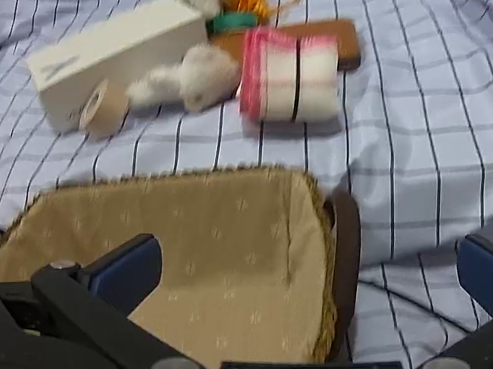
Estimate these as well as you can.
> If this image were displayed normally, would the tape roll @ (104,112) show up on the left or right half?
Left
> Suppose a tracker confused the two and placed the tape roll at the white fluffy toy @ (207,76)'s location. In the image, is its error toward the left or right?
Right
